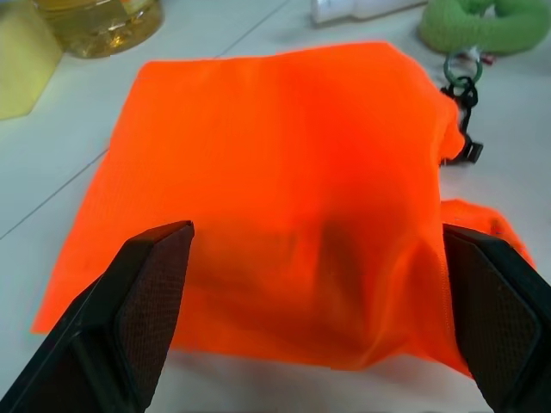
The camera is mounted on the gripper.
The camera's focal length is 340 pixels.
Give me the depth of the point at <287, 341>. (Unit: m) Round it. 0.10 meters
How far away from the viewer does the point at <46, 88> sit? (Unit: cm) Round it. 28 centimeters
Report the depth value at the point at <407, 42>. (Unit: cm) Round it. 22 centimeters
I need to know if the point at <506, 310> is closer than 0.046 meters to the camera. no
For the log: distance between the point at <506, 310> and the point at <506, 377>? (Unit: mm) 13 millimeters
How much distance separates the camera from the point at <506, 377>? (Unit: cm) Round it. 7 centimeters
